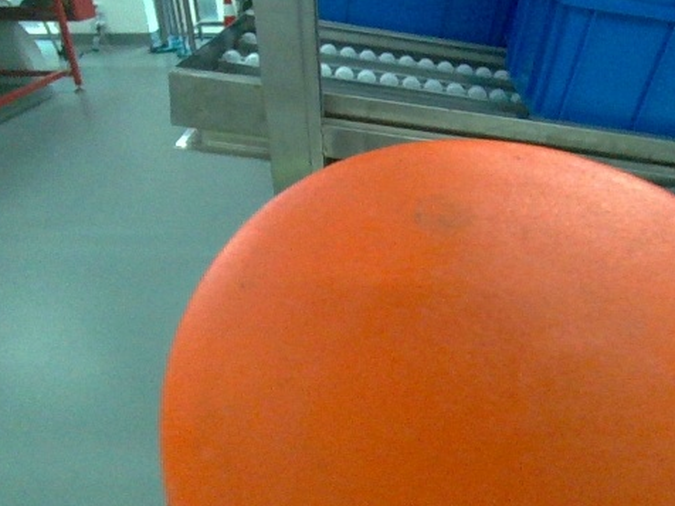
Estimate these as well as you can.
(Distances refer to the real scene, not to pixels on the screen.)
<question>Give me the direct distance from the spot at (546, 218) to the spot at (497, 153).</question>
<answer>0.6 inches</answer>
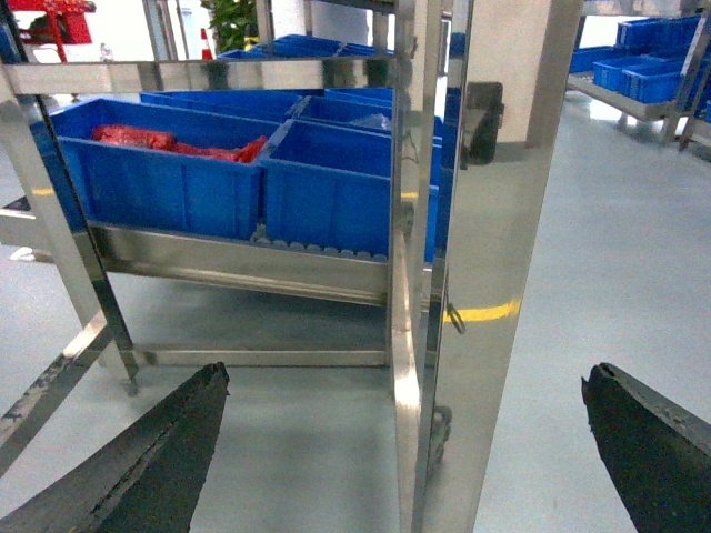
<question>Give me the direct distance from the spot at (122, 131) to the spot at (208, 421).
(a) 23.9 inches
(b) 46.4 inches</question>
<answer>b</answer>
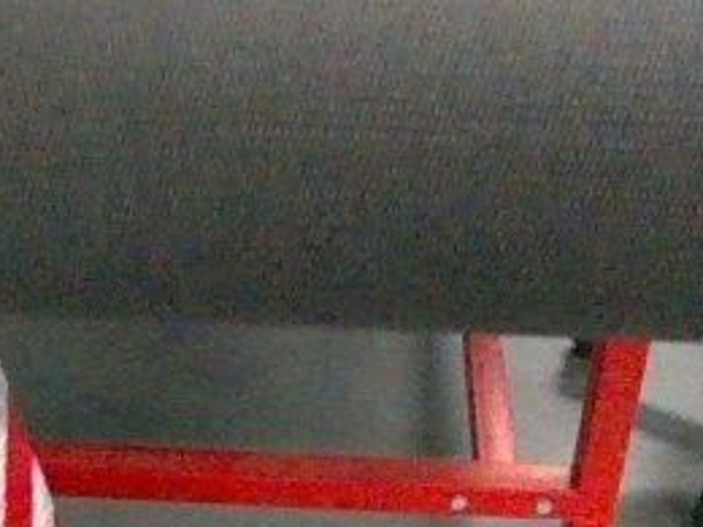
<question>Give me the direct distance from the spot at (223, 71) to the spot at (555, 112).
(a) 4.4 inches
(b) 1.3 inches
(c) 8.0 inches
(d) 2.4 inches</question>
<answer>d</answer>
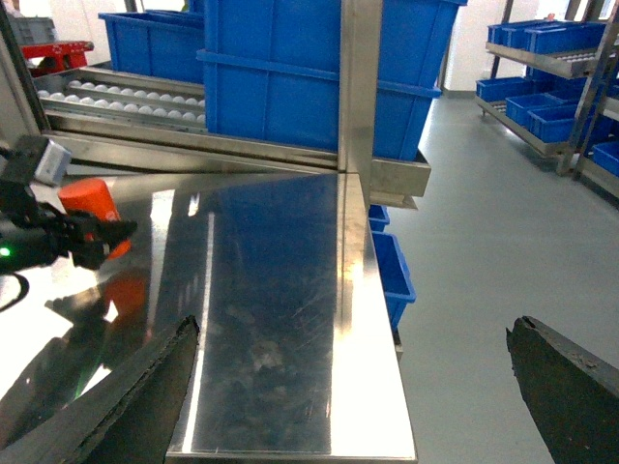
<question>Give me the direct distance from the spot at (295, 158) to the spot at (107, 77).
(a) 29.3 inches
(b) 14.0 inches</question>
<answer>a</answer>
